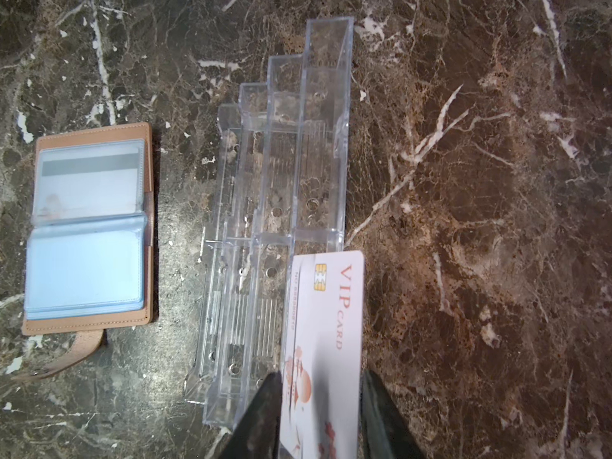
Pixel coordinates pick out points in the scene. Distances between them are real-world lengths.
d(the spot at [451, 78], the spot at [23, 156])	15.3in.
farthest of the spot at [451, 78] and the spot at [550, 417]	The spot at [451, 78].
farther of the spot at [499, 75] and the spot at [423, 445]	The spot at [499, 75].
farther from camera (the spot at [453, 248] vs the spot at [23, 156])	The spot at [23, 156].
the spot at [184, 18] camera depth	10.2in.
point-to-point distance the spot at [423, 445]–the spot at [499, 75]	11.3in.
